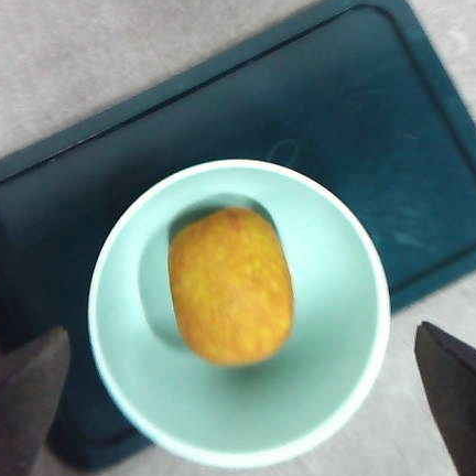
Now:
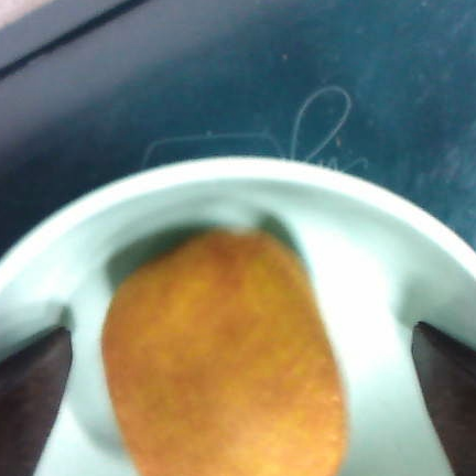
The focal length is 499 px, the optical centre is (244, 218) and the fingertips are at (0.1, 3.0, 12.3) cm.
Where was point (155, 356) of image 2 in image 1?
[196, 260]
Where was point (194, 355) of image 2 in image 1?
[215, 261]
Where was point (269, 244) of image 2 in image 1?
[255, 215]
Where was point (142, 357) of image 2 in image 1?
[190, 260]
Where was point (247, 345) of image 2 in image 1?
[241, 257]
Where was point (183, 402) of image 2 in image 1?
[208, 283]
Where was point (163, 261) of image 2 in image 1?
[197, 217]
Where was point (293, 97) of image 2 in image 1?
[267, 144]
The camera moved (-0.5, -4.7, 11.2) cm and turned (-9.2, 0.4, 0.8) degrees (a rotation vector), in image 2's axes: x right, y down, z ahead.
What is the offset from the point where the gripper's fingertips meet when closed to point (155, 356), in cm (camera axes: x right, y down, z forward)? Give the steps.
Same point in image 1: (196, 260)
Lens distortion: small
Corrected for the turn = (196, 260) rotated by (9.2, -0.4, -0.8) degrees = (193, 180)
Parallax in y = 180 − 356 = -176 px
Pixels from centre = 180 − 218 = -38 px
Depth = (focal length × move down − pixels from centre × move ahead) ÷ parallax = (499 × (-4.7) − (-38) × 11.2) ÷ (-176) = (-2345.3 − (-425.6)) ÷ (-176) = -1919.7 ÷ (-176) = 10.9 cm
Right of the camera = (x − centre x) × depth ÷ focal length = (155 − 244) × 10.9 ÷ 499 = -1.9 cm
Down from the camera = (y − centre y) × depth ÷ focal length = (356 − 218) × 10.9 ÷ 499 = 3.0 cm
From the fingertips = (right, down, depth) − fingertips = (-1.9, 3.0, 10.9) − (0.1, 3.0, 12.3) = (-2.0, 0.0, -1.4) cm
Is that point where the fingertips would close? maybe
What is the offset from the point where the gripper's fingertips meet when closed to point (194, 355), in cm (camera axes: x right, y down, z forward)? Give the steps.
Same point in image 1: (215, 261)
Lens distortion: small
Corrected for the turn = (215, 261) rotated by (9.2, -0.4, -0.8) degrees = (212, 181)
Parallax in y = 181 − 355 = -174 px
Pixels from centre = 181 − 218 = -37 px
Depth = (focal length × move down − pixels from centre × move ahead) ÷ parallax = (499 × (-4.7) − (-37) × 11.2) ÷ (-174) = (-2345.3 − (-414.4)) ÷ (-174) = -1930.9 ÷ (-174) = 11.1 cm
Right of the camera = (x − centre x) × depth ÷ focal length = (194 − 244) × 11.1 ÷ 499 = -1.1 cm
Down from the camera = (y − centre y) × depth ÷ focal length = (355 − 218) × 11.1 ÷ 499 = 3.0 cm
From the fingertips = (right, down, depth) − fingertips = (-1.1, 3.0, 11.1) − (0.1, 3.0, 12.3) = (-1.2, 0.0, -1.2) cm
Is that point where the fingertips would close? yes
